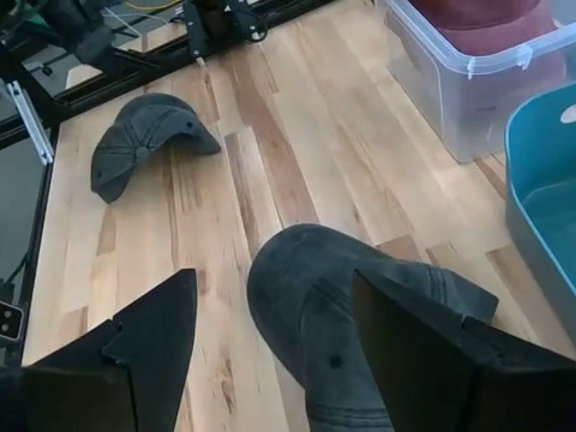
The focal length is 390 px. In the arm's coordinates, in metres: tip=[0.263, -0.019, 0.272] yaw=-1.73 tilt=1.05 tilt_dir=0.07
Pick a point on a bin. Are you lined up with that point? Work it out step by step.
Bin: at (573, 205)
Going straight down, the gripper lands at: (365, 408)
Error right in the image ≈ 0.209 m
Error up in the image ≈ 0.173 m
Image right, in the arm's axes = (cos(yaw), sin(yaw)) = (cos(-1.73), sin(-1.73)) = (-0.159, -0.987)
Image up, in the arm's axes = (-sin(yaw), cos(yaw)) = (0.987, -0.159)
Move = error right × image right + error up × image up = 0.209 × (-0.159, -0.987) + 0.173 × (0.987, -0.159) = (0.138, -0.234) m
New position = tip + move = (0.263, -0.019) + (0.138, -0.234) = (0.401, -0.253) m
Distance to move = √(0.138² + (-0.234)²) = 0.272 m
Lined up (within 0.02 m)? 0.272 ≥ 0.02, so no
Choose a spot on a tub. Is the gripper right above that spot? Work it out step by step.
Tub: at (477, 83)
Going straight down, the gripper lands at: (365, 408)
Error right in the image ≈ 0.136 m
Error up in the image ≈ 0.226 m
Image right, in the arm's axes = (cos(yaw), sin(yaw)) = (cos(-1.73), sin(-1.73)) = (-0.159, -0.987)
Image up, in the arm's axes = (-sin(yaw), cos(yaw)) = (0.987, -0.159)
Move = error right × image right + error up × image up = 0.136 × (-0.159, -0.987) + 0.226 × (0.987, -0.159) = (0.201, -0.170) m
New position = tip + move = (0.263, -0.019) + (0.201, -0.170) = (0.464, -0.189) m
Distance to move = √(0.201² + (-0.170)²) = 0.263 m
Lined up (within 0.02 m)? 0.263 ≥ 0.02, so no
